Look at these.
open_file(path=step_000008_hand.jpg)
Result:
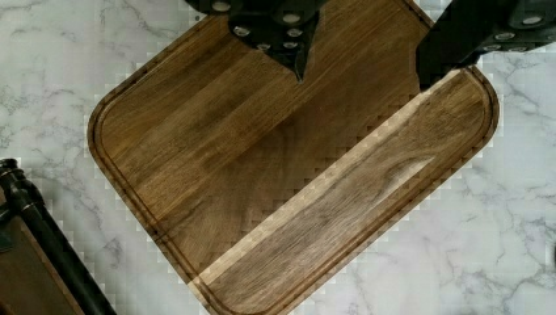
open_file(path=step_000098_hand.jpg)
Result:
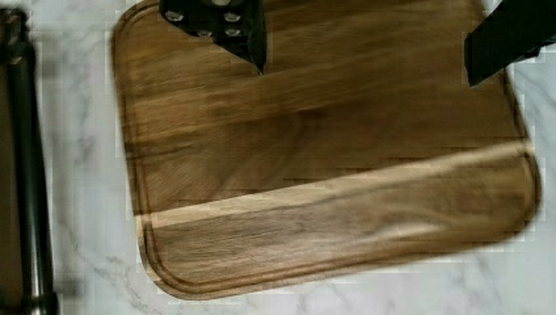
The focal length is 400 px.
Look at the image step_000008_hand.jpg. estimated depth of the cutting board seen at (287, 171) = 0.44 metres
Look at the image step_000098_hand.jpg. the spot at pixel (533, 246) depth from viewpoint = 0.39 metres
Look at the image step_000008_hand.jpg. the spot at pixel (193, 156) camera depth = 0.45 metres
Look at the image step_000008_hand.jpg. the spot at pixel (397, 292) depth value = 0.43 metres
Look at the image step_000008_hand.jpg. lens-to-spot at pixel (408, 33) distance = 0.46 metres
